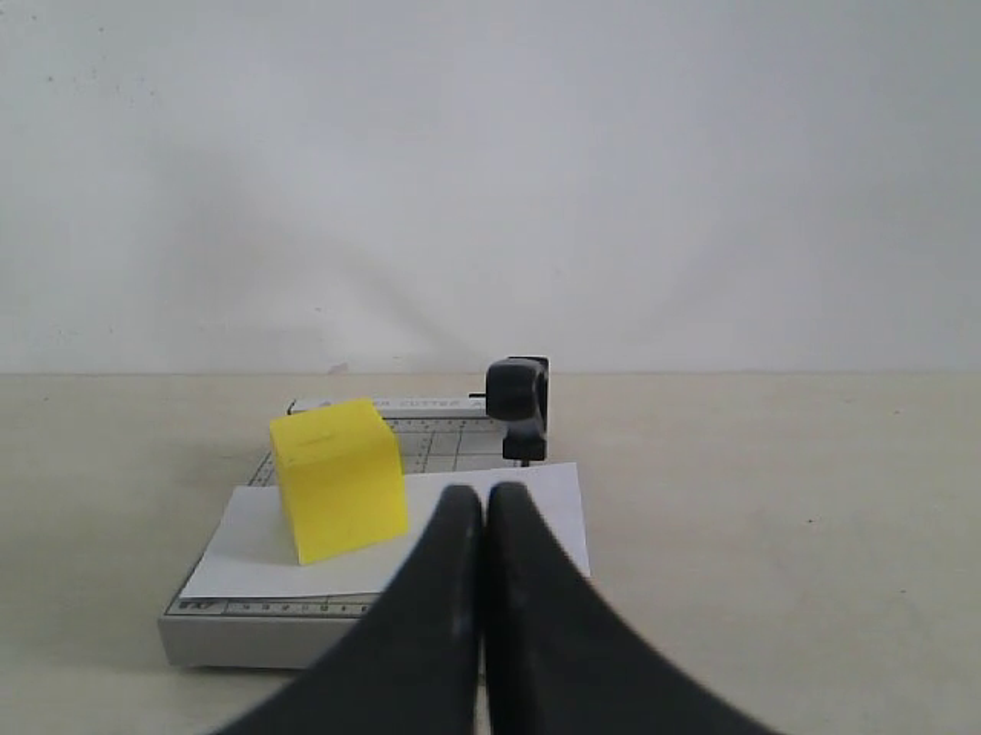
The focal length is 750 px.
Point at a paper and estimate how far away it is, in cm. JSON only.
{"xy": [250, 559], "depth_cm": 41.5}
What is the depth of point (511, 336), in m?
0.690
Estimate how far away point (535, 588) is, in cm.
8.5
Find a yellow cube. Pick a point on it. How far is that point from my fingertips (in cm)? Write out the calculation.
Where the fingertips would meet: at (485, 536), depth ≈ 12.0 cm
Yellow cube: at (339, 463), depth ≈ 39.9 cm
Ahead = object depth − fingertip depth = 39.9 − 12.0 = 27.9 cm
Right of the fingertips ≈ -7.8 cm
Down from the fingertips ≈ 3.6 cm
Distance = √(ahead² + right² + down²) = √(27.9² + (-7.8)² + 3.6²) = 29.2 cm
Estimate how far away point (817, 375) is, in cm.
66.6
